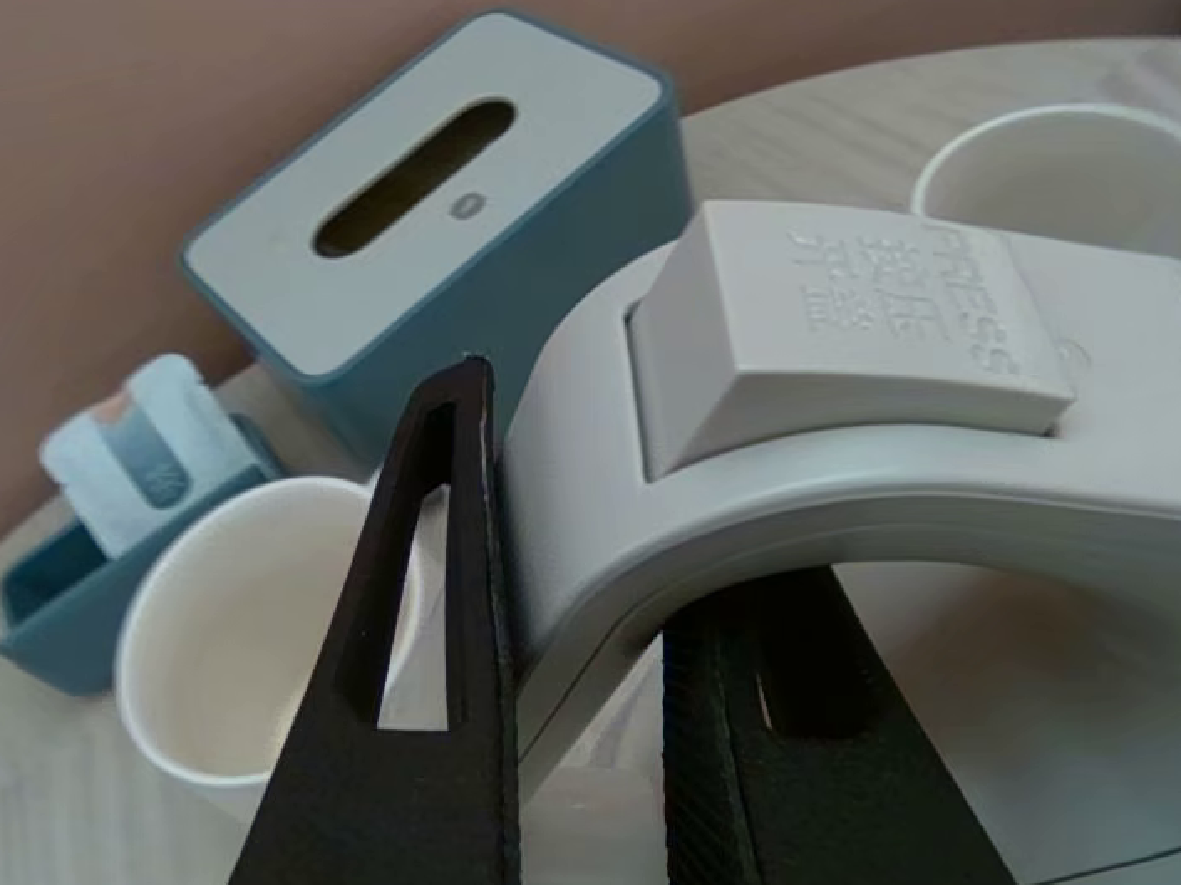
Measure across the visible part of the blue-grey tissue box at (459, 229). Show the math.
Real span ~ 17.7 cm
Edge pixels: (287, 385), (642, 65)
Apparent span = sqrt((642 - 287)**2 + (385 - 65)**2) = 478 px
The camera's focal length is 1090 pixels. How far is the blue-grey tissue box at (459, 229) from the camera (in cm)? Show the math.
Depth = focal length * real span / apparent span = 1090 * 17.7 / 478 = 40.4 cm
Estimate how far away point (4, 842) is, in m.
0.406
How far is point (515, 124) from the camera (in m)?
0.409
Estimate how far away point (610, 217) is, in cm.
40.7
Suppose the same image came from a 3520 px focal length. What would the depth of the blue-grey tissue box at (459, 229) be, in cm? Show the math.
Depth = focal length * real span / apparent span = 3520 * 17.7 / 478 = 130.3 cm
